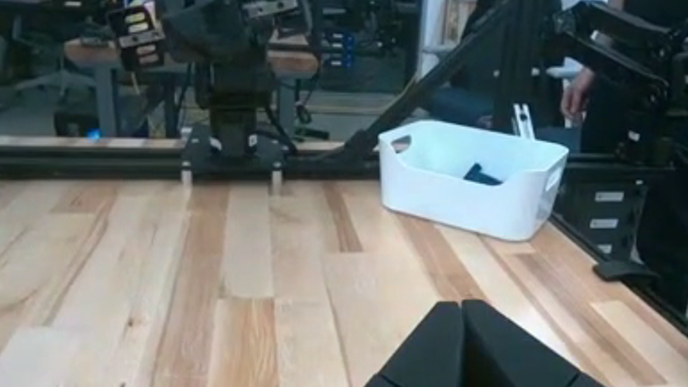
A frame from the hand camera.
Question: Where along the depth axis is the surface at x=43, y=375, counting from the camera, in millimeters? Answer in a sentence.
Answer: From the viewpoint of this photo, the surface at x=43, y=375 is 380 mm away.

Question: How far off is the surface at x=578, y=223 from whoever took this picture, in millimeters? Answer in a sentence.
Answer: The range from the camera to the surface at x=578, y=223 is 807 mm.

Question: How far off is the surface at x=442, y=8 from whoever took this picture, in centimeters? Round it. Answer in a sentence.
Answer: Looking through the camera, the surface at x=442, y=8 is about 456 cm away.

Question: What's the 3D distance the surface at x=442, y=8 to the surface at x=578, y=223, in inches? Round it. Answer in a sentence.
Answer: A string stretched from the surface at x=442, y=8 to the surface at x=578, y=223 would measure 160 in.

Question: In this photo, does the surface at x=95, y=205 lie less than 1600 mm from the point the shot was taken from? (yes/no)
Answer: yes

